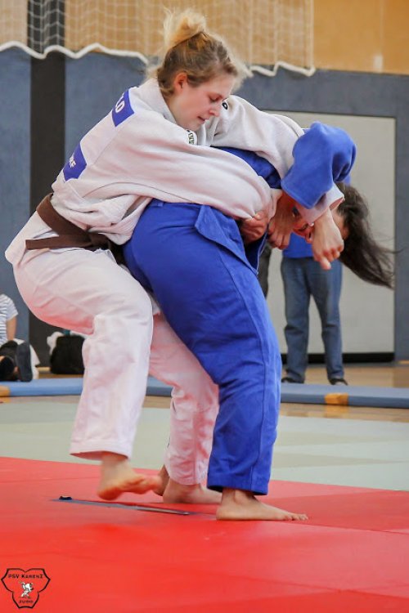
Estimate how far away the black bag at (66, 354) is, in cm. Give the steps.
Edge pixels: (67, 333), (67, 375)
True size ≈ 34.1 cm
Size in pixels = 375 − 333 = 42 px
Focal length ≈ 1790 px
Distance = focal length × true size / size in pixels = 1790 × 34.1 / 42 = 1453.3 cm
